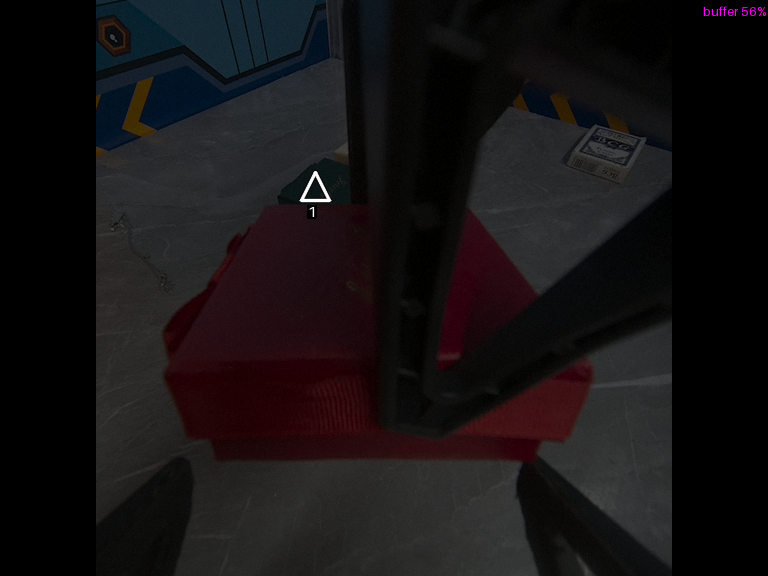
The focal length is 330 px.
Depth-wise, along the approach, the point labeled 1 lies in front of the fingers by 297mm.
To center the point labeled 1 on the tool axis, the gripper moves 44mm to the left and 18mm up.
